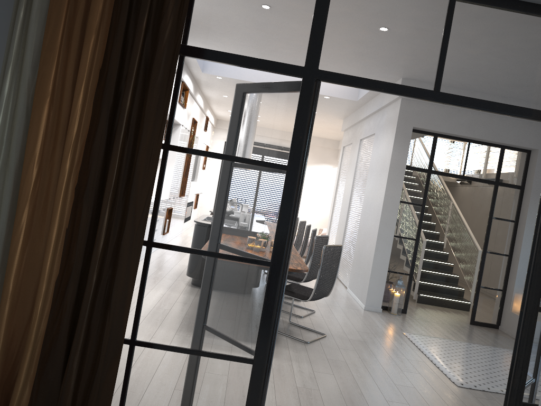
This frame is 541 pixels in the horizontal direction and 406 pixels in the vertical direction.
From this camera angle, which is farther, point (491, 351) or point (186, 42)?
point (491, 351)

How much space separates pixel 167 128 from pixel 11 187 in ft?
2.54

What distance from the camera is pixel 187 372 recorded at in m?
2.46

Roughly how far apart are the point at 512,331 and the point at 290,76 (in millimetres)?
5941

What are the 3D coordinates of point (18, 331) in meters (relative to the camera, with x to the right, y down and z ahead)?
(-1.14, 0.63, 2.12)

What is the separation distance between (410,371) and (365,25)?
336 centimetres

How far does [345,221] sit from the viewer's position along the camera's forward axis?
904 cm

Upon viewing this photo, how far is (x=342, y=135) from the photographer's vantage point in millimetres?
13660

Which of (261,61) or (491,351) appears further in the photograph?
(491,351)

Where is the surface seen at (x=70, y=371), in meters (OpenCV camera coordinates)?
(-0.87, 0.79, 2.05)

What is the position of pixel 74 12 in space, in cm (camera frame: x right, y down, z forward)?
(-90, -82, 215)

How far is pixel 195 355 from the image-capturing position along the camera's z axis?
8.08 feet

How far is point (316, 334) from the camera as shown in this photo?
5.10 m

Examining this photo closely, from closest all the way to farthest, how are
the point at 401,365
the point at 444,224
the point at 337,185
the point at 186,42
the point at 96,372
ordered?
the point at 96,372, the point at 186,42, the point at 401,365, the point at 444,224, the point at 337,185

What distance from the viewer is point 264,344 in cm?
246

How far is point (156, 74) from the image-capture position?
2.07 metres

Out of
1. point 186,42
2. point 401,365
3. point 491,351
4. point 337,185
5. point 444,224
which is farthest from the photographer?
point 337,185

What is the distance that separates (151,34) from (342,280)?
23.2 ft

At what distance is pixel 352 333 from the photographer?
5391 mm

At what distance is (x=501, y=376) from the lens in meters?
4.73

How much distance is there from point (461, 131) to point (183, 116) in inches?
211

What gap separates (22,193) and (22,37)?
2.36 ft

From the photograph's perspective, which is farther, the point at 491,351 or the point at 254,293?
the point at 491,351
